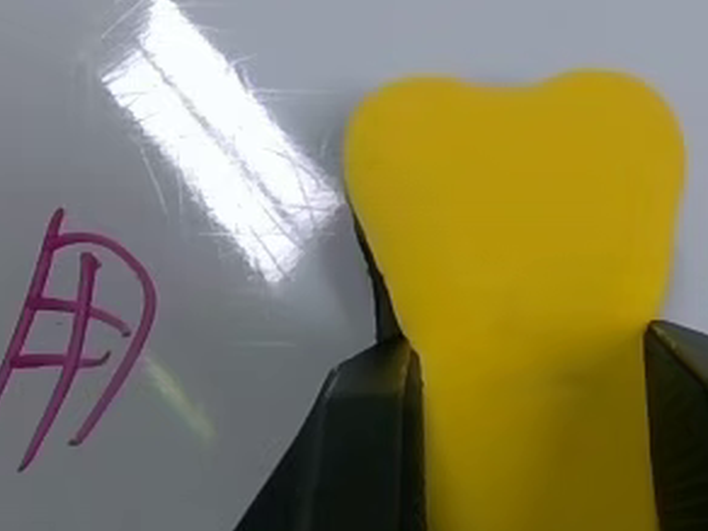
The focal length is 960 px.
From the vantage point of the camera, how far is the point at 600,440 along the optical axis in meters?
0.095

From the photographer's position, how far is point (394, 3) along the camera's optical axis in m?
0.129

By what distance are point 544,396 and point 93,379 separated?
0.056 metres

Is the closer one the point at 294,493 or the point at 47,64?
the point at 294,493

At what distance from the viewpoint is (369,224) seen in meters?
0.100

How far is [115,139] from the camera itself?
126mm

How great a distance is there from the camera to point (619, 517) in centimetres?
9.4

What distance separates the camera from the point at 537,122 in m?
0.102

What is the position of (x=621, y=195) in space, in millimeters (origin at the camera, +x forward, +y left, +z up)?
(100, -29, 8)

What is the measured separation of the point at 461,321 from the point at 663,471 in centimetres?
2.5

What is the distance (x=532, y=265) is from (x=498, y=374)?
1.2 cm

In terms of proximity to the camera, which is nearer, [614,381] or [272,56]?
[614,381]

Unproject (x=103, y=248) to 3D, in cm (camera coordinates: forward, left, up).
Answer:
(12.3, 3.1, 0.2)

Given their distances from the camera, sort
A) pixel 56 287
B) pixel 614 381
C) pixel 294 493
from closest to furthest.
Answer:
pixel 294 493
pixel 614 381
pixel 56 287

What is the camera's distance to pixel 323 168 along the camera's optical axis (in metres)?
0.125

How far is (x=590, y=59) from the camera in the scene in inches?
4.99

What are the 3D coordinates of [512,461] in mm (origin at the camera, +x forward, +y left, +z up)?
(95, -16, -20)

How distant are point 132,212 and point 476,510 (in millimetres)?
59

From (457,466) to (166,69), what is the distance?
0.066 meters

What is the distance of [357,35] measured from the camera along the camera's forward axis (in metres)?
0.129

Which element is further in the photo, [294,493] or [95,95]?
[95,95]

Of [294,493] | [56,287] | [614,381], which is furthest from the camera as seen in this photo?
[56,287]
